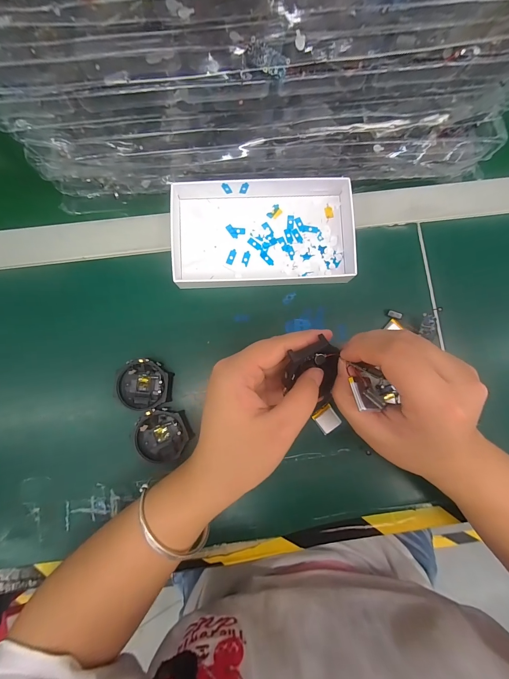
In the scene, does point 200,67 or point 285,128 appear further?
point 285,128

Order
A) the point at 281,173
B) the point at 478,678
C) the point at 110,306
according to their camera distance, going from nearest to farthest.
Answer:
the point at 478,678
the point at 281,173
the point at 110,306

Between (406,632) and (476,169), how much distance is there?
434 millimetres

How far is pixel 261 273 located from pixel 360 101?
0.537 feet

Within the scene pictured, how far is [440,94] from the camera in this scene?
24.3cm

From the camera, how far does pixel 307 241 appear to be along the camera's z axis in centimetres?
30.2

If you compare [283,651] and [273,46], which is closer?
[273,46]

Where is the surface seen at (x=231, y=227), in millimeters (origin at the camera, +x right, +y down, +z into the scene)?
(-24, -116, 302)

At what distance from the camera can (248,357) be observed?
0.189 metres

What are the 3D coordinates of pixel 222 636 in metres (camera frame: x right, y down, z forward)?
(-0.023, 0.217, 0.212)

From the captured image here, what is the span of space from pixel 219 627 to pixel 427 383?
0.782 ft

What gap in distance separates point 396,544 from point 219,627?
26.5 cm

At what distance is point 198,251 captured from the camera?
0.298m

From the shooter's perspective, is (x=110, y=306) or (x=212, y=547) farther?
(x=110, y=306)

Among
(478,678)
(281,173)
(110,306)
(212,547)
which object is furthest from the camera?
(110,306)

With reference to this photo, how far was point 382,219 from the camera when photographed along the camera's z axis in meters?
0.308

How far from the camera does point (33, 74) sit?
0.666ft

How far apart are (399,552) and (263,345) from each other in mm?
356

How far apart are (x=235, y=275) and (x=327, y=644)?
310 mm

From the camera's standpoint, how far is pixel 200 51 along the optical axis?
187mm

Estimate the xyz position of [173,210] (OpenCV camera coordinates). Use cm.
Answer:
(-7.7, -12.3, 27.6)

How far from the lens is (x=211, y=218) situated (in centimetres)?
30.2

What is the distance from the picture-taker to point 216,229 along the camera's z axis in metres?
0.301
